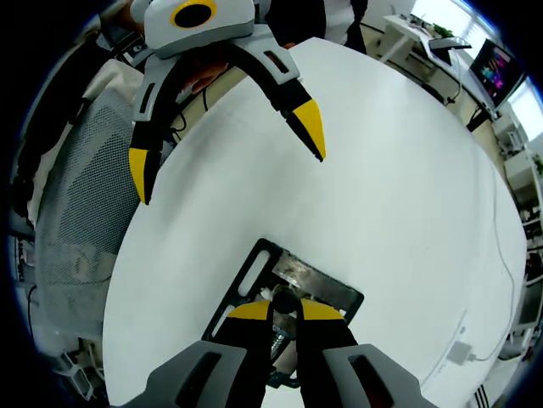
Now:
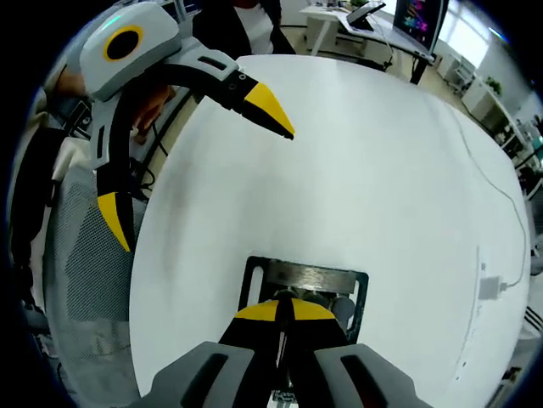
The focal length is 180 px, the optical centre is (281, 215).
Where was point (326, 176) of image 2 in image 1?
[360, 187]
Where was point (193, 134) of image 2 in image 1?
[241, 96]
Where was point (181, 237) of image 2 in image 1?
[197, 196]
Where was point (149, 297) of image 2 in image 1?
[144, 244]
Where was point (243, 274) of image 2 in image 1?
[248, 253]
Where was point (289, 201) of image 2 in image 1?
[317, 198]
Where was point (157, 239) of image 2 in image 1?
[171, 189]
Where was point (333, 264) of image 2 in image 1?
[338, 277]
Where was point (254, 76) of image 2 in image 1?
[320, 61]
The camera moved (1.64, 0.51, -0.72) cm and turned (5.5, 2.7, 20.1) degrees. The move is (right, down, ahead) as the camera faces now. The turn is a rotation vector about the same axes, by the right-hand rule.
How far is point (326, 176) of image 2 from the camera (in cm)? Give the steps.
Match in image 1: (360, 187)
Lens distortion: too large to triangulate
Depth by eye ≈ 21.8 cm
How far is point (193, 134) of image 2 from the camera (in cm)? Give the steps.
Match in image 1: (241, 96)
Lens distortion: too large to triangulate
Depth by eye ≈ 25.6 cm
